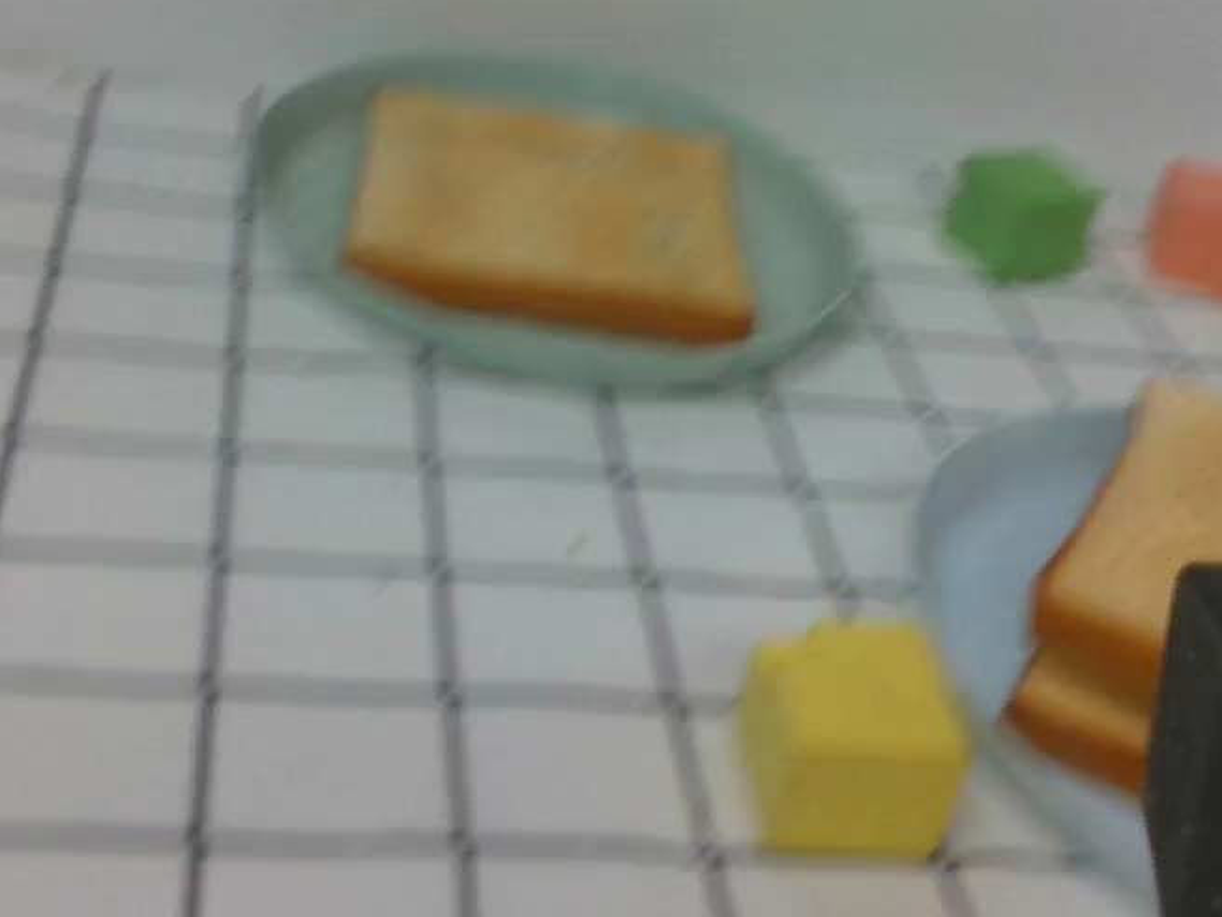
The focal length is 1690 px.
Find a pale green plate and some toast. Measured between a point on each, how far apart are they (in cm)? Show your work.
Pale green plate: pixel (305, 143), depth ≈ 53.4 cm
Toast: pixel (547, 218), depth ≈ 49.5 cm
Gap across the image ≈ 8.2 cm
Depth gap = 53.4 - 49.5 = 3.9 cm
Distance = √(gap across the image² + depth gap²) = √(8.2² + 3.9²) = 9.1 cm
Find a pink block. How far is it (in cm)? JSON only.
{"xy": [1221, 218], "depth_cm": 57.4}
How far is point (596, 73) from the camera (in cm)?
59.7
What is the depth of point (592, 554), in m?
0.407
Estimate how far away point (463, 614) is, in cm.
37.8
